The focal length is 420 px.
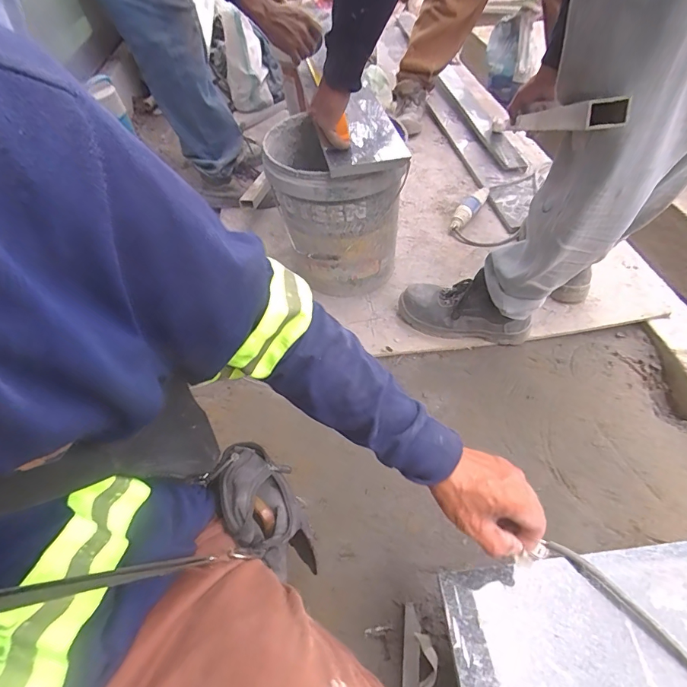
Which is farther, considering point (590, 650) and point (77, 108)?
point (590, 650)

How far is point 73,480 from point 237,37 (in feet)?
6.457

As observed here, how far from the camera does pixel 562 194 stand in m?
0.632

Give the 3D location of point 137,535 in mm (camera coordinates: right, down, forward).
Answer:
(-146, 138, 305)

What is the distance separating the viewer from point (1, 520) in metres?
0.223

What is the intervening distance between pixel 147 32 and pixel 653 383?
1.429 m

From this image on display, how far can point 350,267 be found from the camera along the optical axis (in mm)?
986

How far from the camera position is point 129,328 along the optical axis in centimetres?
24.5

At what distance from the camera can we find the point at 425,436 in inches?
16.46

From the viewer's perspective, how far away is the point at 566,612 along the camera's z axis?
416 millimetres

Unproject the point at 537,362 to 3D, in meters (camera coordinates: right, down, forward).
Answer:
(0.426, 0.043, 0.897)

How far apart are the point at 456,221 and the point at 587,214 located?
0.629 meters

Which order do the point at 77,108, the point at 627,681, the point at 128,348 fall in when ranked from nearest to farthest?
the point at 77,108
the point at 128,348
the point at 627,681

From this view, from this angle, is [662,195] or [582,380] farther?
[582,380]

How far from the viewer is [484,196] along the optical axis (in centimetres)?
125.0

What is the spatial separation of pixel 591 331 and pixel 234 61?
1.715 metres

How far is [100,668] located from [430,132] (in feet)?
5.751

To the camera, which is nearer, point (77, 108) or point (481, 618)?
point (77, 108)

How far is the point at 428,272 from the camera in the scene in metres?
1.090

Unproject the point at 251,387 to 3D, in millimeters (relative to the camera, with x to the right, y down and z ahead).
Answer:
(-191, 97, 914)

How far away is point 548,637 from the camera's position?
1.327 feet

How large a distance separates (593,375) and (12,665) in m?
0.966

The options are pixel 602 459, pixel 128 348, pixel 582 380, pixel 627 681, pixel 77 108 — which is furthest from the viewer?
pixel 582 380
